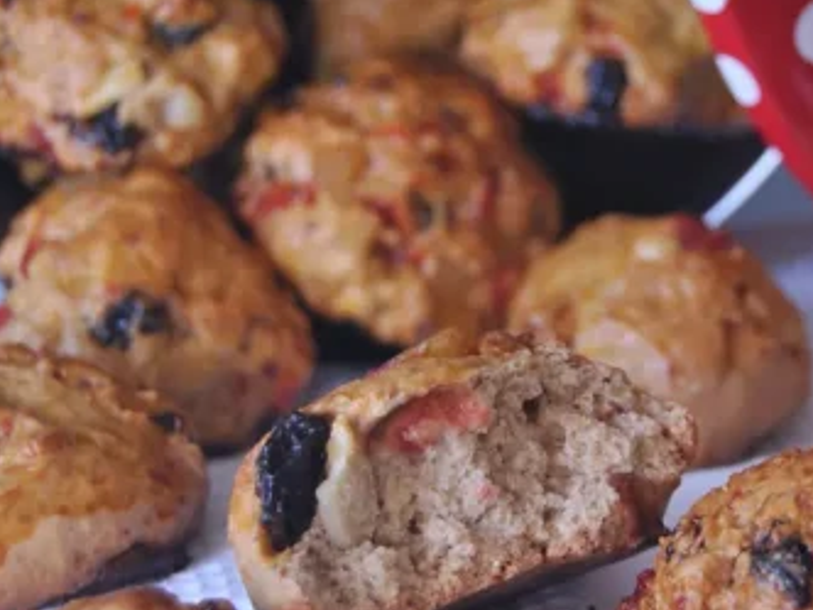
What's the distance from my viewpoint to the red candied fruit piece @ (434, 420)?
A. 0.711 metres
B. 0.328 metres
B
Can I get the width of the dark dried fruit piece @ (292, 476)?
0.008 metres.
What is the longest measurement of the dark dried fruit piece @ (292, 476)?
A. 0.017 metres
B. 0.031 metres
A
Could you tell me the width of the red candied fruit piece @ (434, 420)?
0.006 metres.
